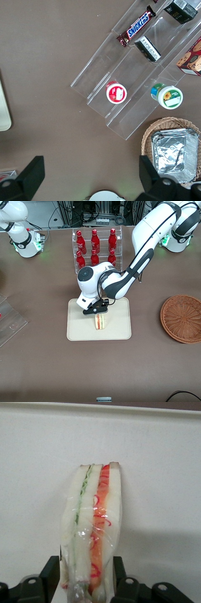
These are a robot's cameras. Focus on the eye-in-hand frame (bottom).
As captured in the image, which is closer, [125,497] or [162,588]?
[162,588]

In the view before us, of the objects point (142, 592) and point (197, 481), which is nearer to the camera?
point (142, 592)

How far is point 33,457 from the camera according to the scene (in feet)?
0.74

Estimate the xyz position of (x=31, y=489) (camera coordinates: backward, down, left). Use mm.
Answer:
(-225, -16, 84)

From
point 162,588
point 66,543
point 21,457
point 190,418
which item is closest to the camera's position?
point 162,588

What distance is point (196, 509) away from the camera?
206mm

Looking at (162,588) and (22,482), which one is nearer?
(162,588)

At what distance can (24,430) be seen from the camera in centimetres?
22.5

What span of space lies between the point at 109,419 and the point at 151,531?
0.452 ft

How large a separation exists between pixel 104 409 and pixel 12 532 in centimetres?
18.5

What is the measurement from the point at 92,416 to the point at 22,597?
195mm

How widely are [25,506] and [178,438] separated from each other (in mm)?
197

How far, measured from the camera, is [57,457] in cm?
22.1

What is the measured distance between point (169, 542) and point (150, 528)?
0.03 metres

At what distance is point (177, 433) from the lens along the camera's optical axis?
0.21m

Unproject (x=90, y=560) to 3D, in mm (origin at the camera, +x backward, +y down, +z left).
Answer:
(-135, 43, 8)

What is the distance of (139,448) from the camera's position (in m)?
0.21

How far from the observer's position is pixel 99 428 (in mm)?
215

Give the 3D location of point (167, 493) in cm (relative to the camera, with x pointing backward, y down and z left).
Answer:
(-20.9, -1.1, -7.6)

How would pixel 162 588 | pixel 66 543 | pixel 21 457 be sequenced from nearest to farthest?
pixel 162 588, pixel 66 543, pixel 21 457

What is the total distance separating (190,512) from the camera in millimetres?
207

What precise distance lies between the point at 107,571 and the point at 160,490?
116 mm
